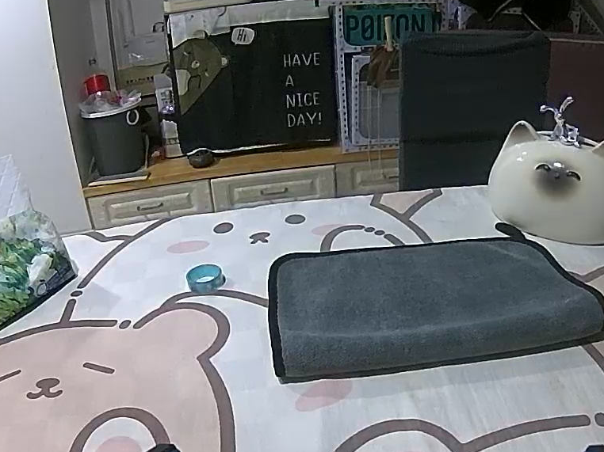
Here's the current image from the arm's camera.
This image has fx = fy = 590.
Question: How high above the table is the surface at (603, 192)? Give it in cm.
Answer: 6.9 cm.

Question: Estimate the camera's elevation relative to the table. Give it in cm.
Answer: 32.8 cm.

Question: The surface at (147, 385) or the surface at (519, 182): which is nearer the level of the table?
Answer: The surface at (147, 385).

